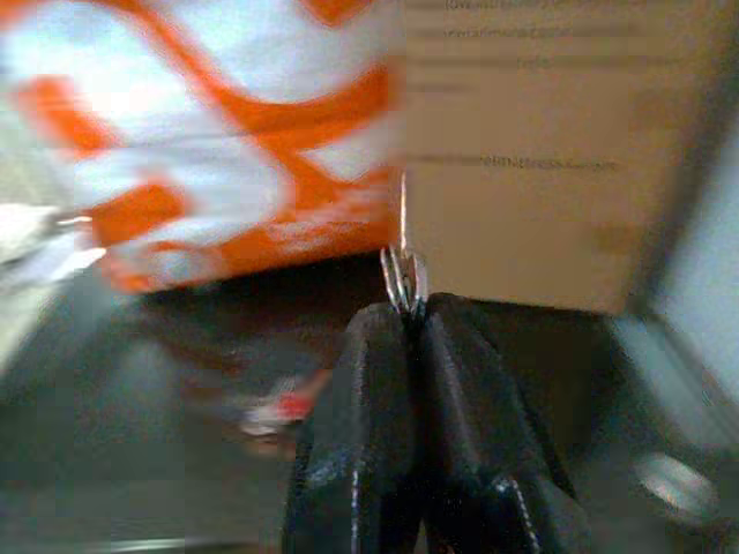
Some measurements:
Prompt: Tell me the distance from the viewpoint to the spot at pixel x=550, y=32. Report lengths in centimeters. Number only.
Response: 21.6

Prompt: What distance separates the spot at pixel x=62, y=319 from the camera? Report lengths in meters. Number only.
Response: 0.435

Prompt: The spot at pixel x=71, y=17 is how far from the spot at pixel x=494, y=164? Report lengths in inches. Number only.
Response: 9.7

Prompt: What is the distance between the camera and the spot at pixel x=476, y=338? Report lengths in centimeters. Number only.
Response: 7.4

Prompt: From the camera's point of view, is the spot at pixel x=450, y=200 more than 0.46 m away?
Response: no

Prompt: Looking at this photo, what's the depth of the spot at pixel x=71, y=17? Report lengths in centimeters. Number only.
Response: 25.3

